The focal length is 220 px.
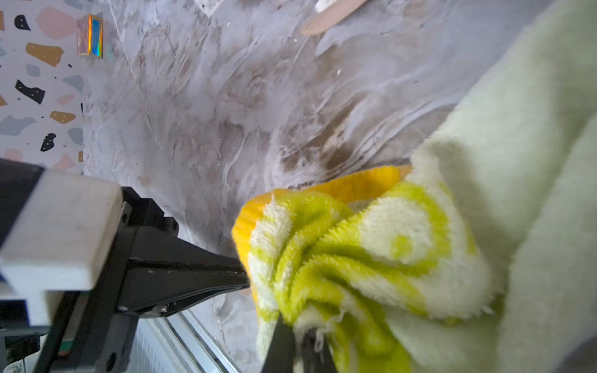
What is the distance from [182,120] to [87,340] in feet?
0.60

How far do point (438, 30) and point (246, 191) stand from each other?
5.77 inches

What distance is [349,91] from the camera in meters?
0.12

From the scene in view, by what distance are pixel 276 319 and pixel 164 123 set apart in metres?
0.25

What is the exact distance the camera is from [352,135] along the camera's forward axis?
122 millimetres

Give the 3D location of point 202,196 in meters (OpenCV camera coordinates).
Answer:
(-0.093, 0.009, 0.216)

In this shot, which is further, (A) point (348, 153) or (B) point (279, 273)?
(A) point (348, 153)

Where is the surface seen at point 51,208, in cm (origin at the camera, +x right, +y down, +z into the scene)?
(-7.7, 0.7, 6.9)

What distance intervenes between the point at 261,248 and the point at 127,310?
0.09 m

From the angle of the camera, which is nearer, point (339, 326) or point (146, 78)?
point (339, 326)

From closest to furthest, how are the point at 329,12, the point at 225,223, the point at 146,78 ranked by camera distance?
the point at 329,12 < the point at 225,223 < the point at 146,78

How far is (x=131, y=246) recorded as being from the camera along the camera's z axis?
0.437ft

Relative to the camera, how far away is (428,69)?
10.0 centimetres

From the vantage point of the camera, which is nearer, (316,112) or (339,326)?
(339,326)

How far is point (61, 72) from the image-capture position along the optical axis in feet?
1.64

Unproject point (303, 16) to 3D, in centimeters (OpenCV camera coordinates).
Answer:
(0.3, -9.9, 13.8)

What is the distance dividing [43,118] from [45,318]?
630mm

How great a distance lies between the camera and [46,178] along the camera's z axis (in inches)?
2.88

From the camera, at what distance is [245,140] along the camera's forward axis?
17.5cm

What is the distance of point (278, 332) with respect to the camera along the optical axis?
75mm

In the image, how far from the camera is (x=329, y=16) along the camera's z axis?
0.360 feet

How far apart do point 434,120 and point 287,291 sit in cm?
9.3

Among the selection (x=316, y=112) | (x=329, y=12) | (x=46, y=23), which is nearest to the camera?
(x=329, y=12)
